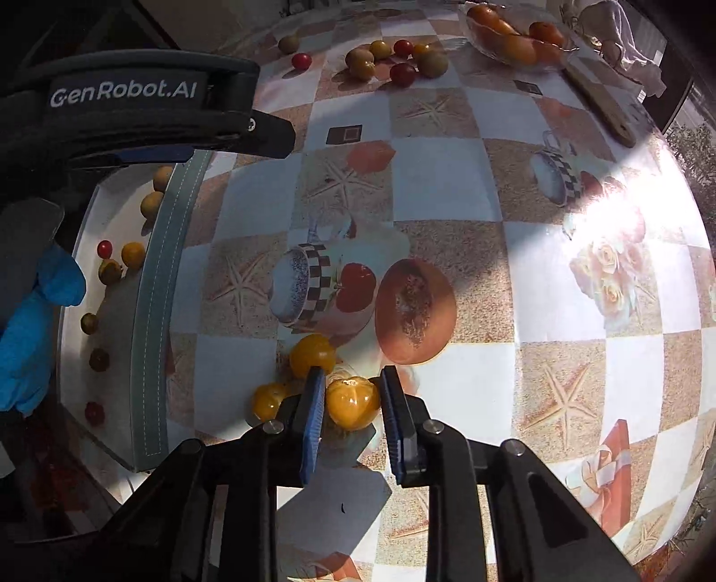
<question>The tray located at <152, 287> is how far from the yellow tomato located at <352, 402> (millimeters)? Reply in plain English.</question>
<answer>It comes to 154 millimetres.</answer>
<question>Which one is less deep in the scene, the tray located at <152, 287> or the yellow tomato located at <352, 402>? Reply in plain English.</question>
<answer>I'd say the yellow tomato.</answer>
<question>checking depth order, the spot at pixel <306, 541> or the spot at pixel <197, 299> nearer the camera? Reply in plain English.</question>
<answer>It's the spot at pixel <306, 541>.</answer>
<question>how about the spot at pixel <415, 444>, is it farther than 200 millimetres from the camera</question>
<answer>Nope</answer>
